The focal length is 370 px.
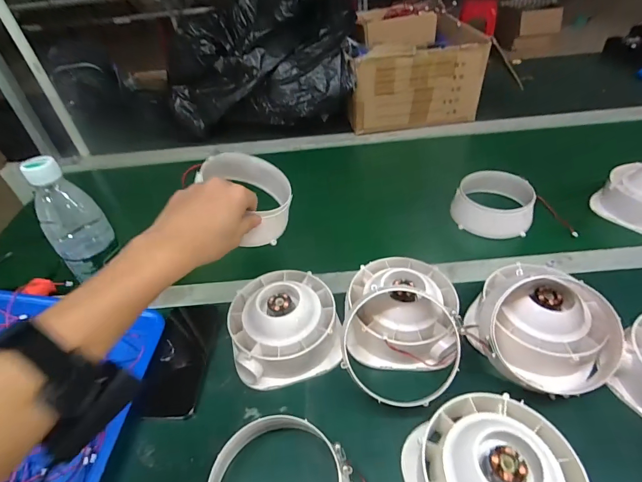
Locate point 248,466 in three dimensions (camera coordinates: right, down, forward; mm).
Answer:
(-69, 216, 351)

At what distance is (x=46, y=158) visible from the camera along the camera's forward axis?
388mm

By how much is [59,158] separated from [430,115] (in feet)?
2.844

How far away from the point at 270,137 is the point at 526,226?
2.577 feet

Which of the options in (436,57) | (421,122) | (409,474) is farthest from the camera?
(421,122)

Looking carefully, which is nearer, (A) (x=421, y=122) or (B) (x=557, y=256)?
(B) (x=557, y=256)

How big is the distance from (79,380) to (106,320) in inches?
1.56

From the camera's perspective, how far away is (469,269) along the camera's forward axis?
52.0 cm

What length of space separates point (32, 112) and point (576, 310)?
1.040 m

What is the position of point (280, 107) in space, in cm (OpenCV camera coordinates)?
(-8.9, -29.6, 81.2)

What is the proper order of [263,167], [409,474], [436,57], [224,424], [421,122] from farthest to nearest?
[421,122]
[436,57]
[263,167]
[224,424]
[409,474]

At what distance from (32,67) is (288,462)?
87.3 centimetres

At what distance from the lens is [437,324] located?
0.417 meters

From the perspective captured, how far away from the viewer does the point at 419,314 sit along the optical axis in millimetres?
416

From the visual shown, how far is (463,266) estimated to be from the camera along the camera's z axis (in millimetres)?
532

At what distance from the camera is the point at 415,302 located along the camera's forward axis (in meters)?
0.422

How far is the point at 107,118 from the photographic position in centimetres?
93.6

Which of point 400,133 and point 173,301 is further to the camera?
point 400,133

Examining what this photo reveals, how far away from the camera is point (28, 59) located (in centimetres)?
72.2

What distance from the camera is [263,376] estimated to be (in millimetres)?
419

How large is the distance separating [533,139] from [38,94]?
4.625ft

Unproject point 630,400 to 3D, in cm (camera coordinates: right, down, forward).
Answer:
(31.9, 16.4, 37.7)

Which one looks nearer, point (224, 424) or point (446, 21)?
point (224, 424)
